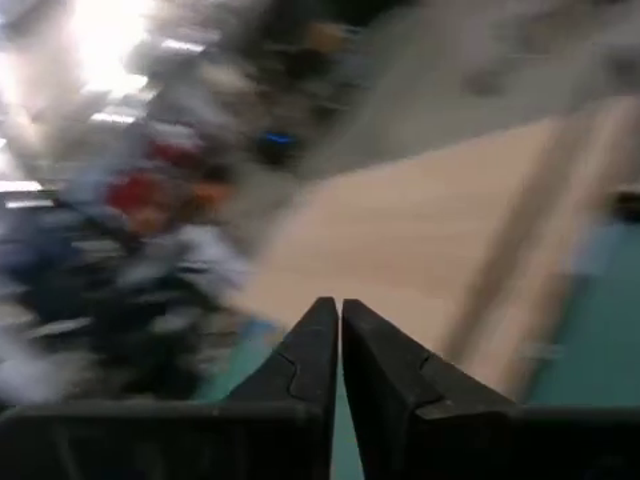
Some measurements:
What's the camera depth reading for pixel (411,196) (mm)? Reply in plain English.

Its depth is about 348 mm.

Which of pixel (614,316) and pixel (548,174) is at the greater distance from the camera? Reply in plain English.

Pixel (614,316).

Estimate the camera's range to pixel (544,47). In mm, please. Reply in plain English.

I'd estimate 2072 mm.

